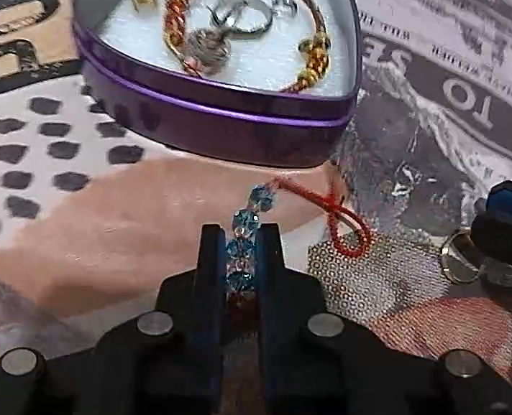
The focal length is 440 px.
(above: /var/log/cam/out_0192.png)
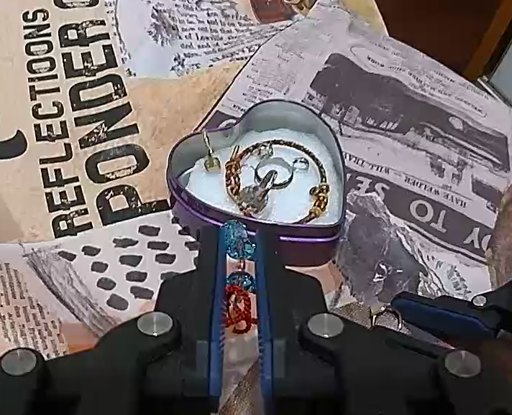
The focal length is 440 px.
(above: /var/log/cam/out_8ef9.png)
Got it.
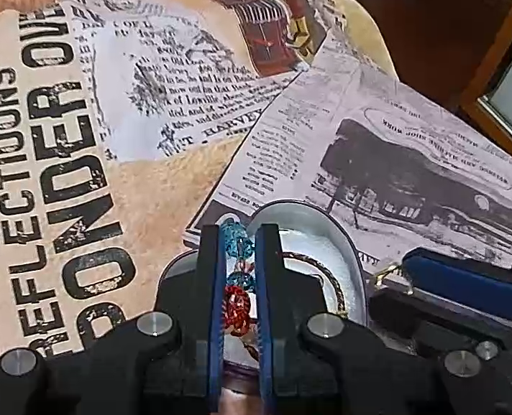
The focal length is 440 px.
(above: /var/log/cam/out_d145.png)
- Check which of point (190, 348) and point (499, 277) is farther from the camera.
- Point (499, 277) is the farther one.
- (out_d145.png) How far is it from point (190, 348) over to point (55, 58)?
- I'd say 28.5 centimetres.
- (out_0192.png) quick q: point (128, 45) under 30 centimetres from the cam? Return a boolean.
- True
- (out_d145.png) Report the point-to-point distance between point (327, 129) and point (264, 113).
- That's roughly 4.7 centimetres.
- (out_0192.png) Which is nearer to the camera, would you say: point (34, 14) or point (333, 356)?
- Looks like point (333, 356).
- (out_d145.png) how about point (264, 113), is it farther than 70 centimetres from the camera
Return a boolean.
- False
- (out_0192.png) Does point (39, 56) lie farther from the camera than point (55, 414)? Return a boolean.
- True
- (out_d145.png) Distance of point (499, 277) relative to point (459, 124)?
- About 24.8 centimetres, straight-line.
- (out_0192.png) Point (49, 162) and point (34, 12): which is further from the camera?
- The more distant is point (34, 12).
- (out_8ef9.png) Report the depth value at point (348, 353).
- Looks like 7.7 centimetres.
